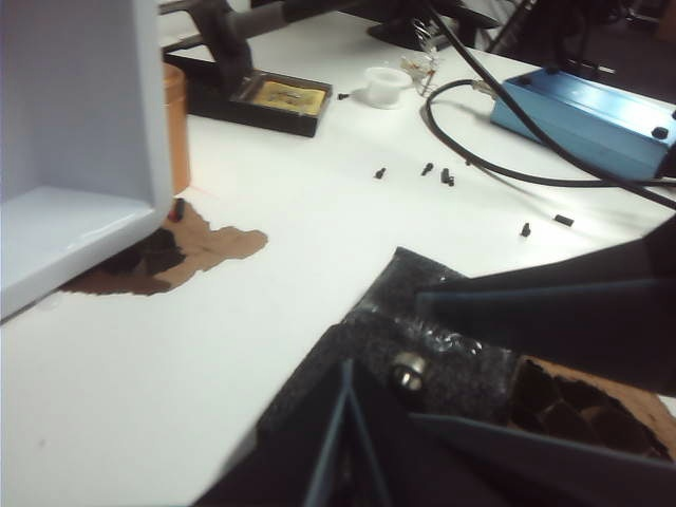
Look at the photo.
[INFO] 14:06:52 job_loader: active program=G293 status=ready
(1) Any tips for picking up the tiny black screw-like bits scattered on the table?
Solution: Pinch them one at a time with a light, precise grip, since they're small and could easily roll or get flicked away.
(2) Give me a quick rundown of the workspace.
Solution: It's a white tabletop with a light blue metal-looking box and a black cable at the upper right, and small black parts scattered nearby. A white open-sided object and an orange cylinder are on the left, with a yellow pad in a black tray towards the back. Dark gripper fingers and a dark, rough-textured block fill the foreground.
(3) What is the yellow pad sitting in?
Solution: A black tray
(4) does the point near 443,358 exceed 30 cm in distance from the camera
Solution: No.
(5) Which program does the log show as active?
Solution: The active program is G293.
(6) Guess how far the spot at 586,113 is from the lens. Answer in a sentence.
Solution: Measured from the camera, the spot at 586,113 is 37.6 cm away.
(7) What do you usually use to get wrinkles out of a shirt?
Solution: A clothes iron
